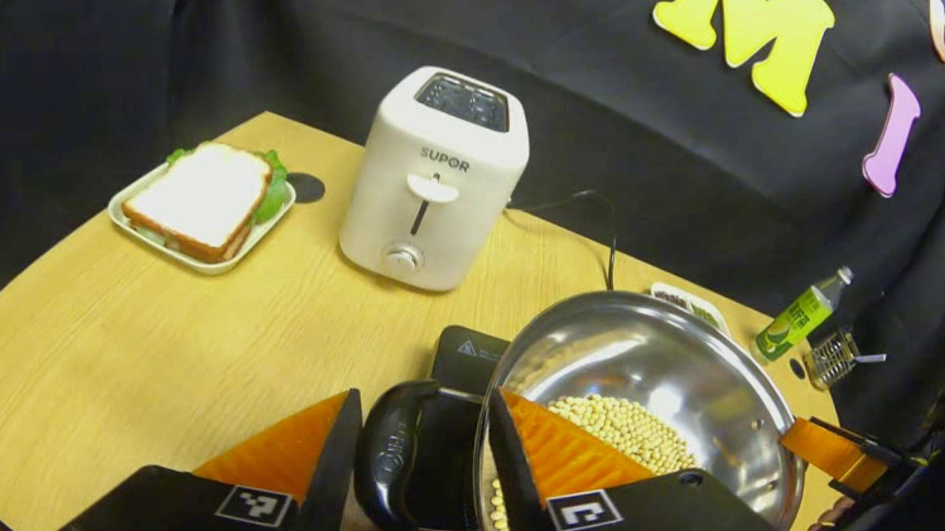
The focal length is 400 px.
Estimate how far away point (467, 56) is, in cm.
50.6
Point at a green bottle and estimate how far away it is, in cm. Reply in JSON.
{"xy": [774, 334], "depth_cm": 42.1}
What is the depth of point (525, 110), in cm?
54.3
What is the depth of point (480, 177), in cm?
26.2
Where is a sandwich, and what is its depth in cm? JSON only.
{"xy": [196, 208], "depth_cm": 26.0}
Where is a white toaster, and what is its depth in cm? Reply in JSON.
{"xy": [448, 139], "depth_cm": 25.3}
